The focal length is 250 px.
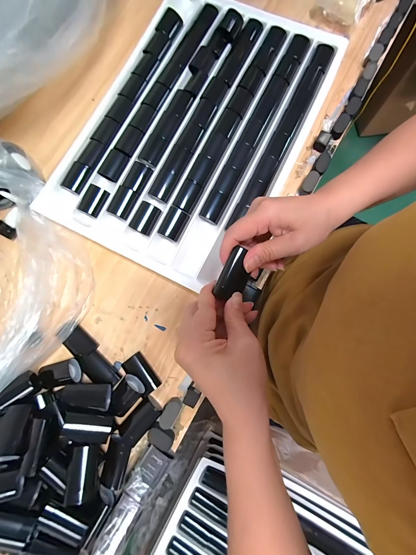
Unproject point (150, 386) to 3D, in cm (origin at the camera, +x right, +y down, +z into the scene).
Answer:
(-8.0, 15.4, 36.7)

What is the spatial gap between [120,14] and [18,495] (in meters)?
0.811

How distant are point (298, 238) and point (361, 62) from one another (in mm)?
429

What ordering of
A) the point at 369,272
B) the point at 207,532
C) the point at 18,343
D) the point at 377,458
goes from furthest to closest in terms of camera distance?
1. the point at 207,532
2. the point at 18,343
3. the point at 369,272
4. the point at 377,458

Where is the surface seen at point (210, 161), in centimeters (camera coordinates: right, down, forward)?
(0.5, -18.7, 39.1)

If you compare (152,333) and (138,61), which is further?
(138,61)

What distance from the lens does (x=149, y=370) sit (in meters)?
0.374

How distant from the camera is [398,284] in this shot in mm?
174

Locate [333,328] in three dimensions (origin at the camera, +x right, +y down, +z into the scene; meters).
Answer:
(0.101, 0.040, 0.196)

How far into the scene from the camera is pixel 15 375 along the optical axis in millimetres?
354

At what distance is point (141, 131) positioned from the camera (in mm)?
412

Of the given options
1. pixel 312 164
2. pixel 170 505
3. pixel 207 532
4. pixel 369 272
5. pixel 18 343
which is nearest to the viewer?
pixel 369 272

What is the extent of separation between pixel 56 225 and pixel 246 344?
0.361 meters

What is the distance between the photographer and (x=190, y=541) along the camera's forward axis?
502mm

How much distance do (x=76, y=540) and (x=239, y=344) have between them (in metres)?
0.349

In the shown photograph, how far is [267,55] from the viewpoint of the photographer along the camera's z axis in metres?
0.415

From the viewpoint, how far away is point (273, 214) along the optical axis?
23.4cm

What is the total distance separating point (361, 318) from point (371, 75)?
464 mm

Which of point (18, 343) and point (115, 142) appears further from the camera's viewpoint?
point (115, 142)

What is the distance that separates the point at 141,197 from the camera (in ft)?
1.297

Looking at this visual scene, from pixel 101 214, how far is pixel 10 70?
0.227 m

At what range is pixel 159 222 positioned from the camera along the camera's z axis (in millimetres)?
390

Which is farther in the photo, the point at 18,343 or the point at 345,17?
the point at 345,17
